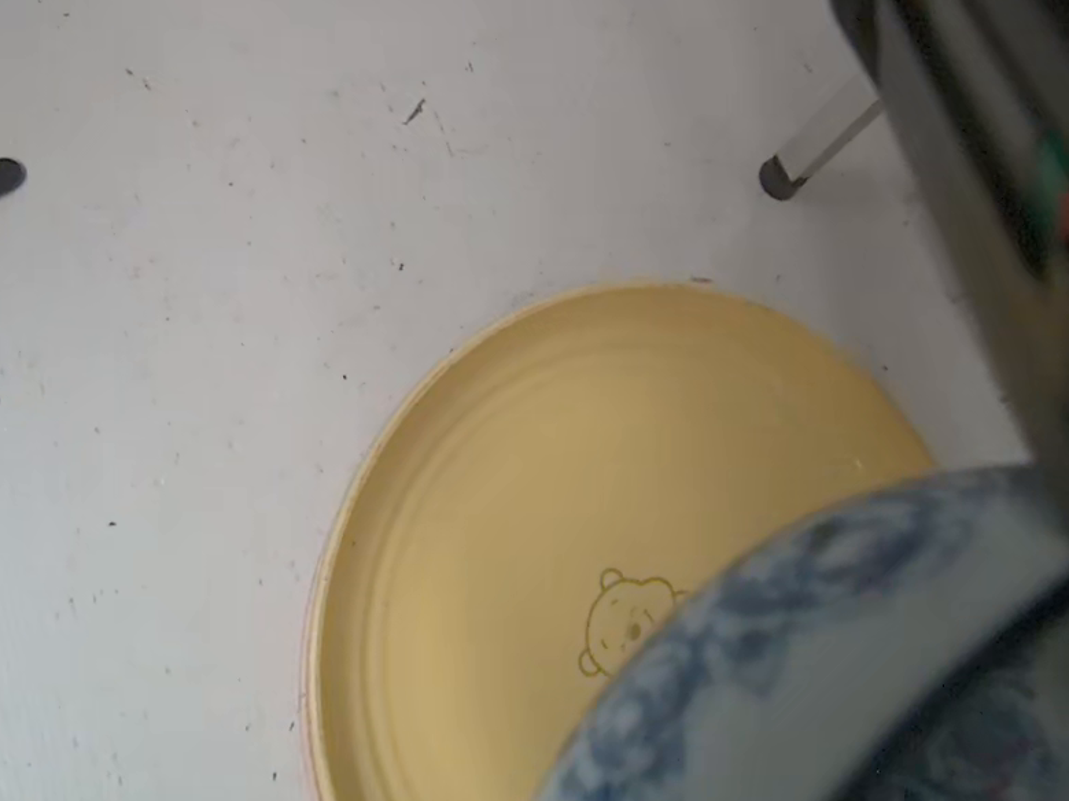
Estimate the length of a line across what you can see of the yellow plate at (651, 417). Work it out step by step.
Actual size: about 17.9 cm
Edges: (317, 785), (785, 318)
Size in the image = sqrt((785 - 317)^2 + (785 - 318)^2) = 661 px
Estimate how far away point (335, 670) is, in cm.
24.4
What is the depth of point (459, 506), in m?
0.27
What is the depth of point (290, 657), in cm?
27.5
